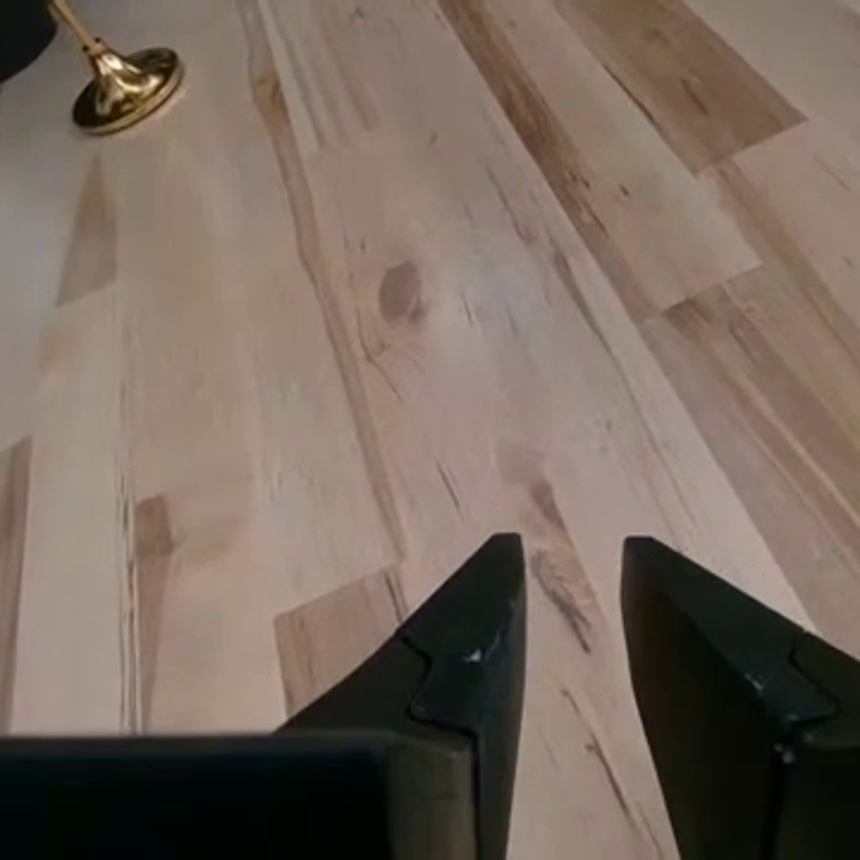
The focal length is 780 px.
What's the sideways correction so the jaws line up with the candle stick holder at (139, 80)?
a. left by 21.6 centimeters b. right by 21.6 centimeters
a

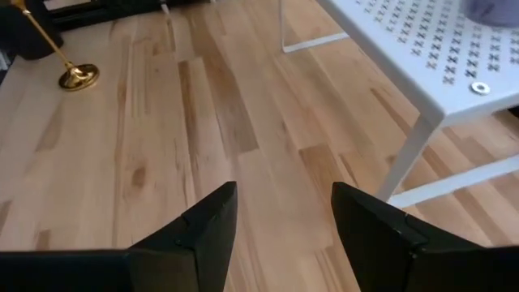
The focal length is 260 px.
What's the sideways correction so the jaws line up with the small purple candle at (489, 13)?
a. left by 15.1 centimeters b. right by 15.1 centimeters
b

